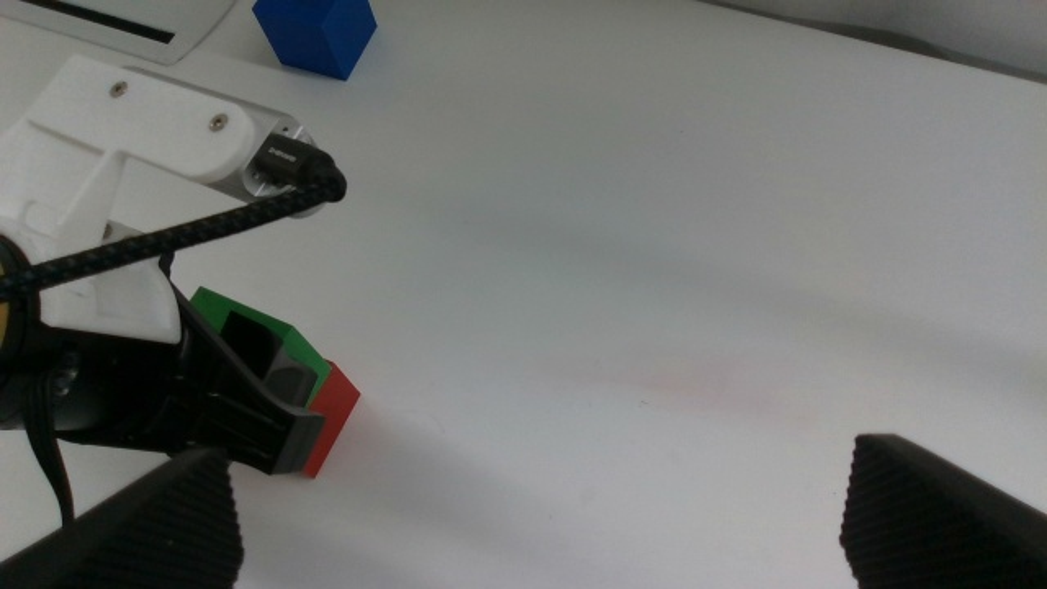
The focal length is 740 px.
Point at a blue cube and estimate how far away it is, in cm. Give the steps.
Position in the image: (318, 30)
Endpoints: (269, 40), (368, 40)
Apparent span = 368 − 269 = 99 px
Real span ≈ 6.5 cm
Depth = focal length × real span ÷ apparent span = 740 × 6.5 ÷ 99 = 48.6 cm
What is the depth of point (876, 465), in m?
0.110
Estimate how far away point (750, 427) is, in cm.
38.2
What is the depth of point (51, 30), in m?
0.546
